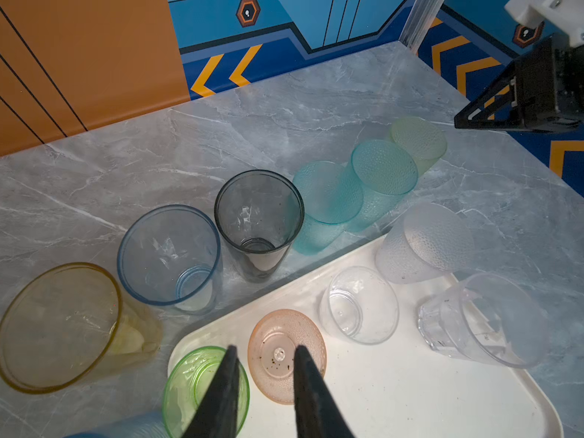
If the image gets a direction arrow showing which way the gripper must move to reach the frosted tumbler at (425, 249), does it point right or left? right
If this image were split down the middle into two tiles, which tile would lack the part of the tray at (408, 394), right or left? left
